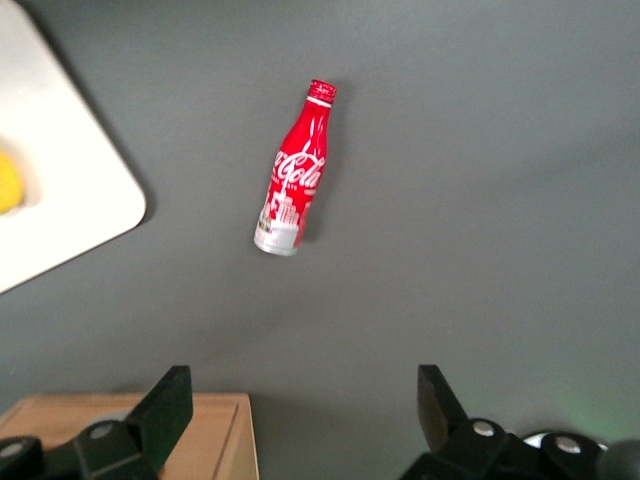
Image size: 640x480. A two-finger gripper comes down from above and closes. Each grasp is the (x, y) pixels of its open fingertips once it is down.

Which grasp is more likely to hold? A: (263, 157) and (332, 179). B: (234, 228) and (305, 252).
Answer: A

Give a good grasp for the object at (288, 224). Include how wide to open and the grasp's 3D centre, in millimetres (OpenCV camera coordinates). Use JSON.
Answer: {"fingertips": [[266, 158], [329, 178]], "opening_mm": 71, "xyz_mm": [-28, -78, 419]}

